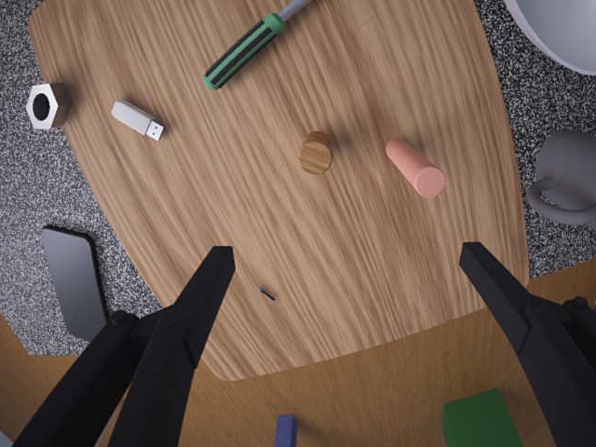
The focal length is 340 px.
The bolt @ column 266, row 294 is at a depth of 29.3 cm.
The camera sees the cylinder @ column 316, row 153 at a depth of 19.7 cm.
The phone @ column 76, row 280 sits 30.7 cm from the camera.
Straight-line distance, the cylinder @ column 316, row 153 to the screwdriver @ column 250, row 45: 8.8 cm.
